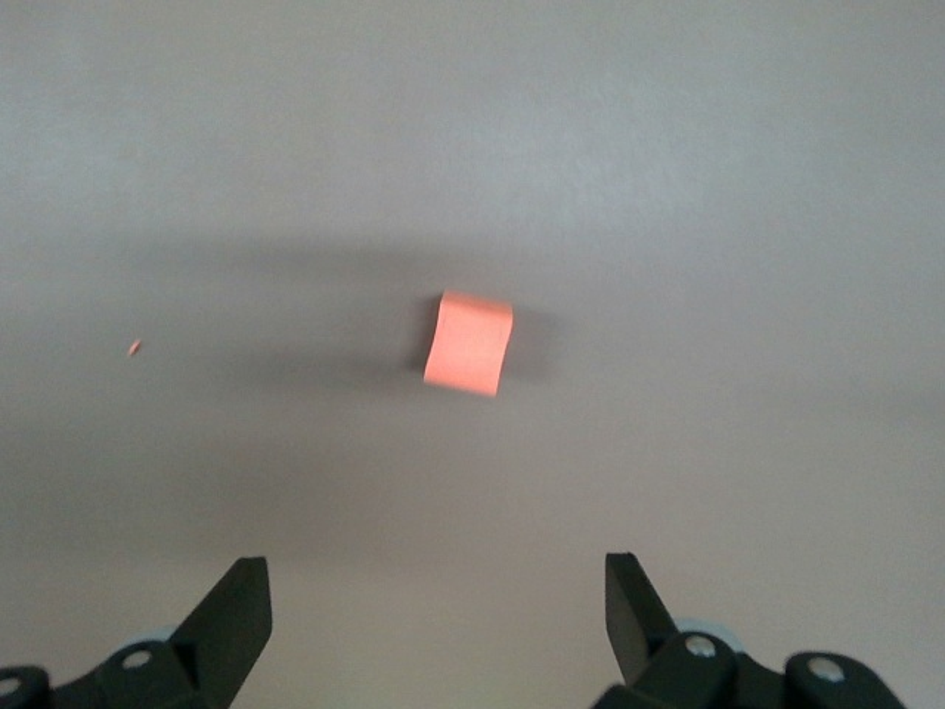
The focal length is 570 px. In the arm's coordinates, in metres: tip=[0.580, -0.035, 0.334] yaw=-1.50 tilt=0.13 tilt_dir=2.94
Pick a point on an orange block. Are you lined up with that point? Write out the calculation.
Orange block: pixel (474, 325)
Going straight down, the gripper lands at: (471, 342)
Error right in the picture ≈ 0.003 m
Error up in the picture ≈ 0.013 m
Picture right, in the arm's axes = (cos(yaw), sin(yaw)) = (cos(-1.50), sin(-1.50)) = (0.071, -0.997)
Picture up, in the arm's axes = (-sin(yaw), cos(yaw)) = (0.997, 0.071)
Move = error right × picture right + error up × picture up = 0.003 × (0.071, -0.997) + 0.013 × (0.997, 0.071) = (0.013, -0.002) m
Target = tip + move = (0.580, -0.035) + (0.013, -0.002) = (0.593, -0.037) m
Length of the move = √(0.013² + (-0.002)²) = 0.013 m
Lined up (within 0.02 m)? 0.013 < 0.02, so yes
